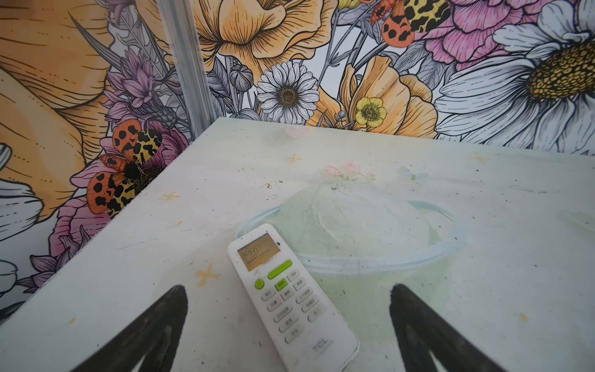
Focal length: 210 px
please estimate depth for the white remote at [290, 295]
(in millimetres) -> 188 millimetres
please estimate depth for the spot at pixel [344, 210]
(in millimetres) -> 278 millimetres
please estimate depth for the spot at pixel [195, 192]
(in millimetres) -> 302 millimetres
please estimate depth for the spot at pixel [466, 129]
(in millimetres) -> 398 millimetres
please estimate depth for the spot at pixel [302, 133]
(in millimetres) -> 436 millimetres
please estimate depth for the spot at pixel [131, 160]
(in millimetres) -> 324 millimetres
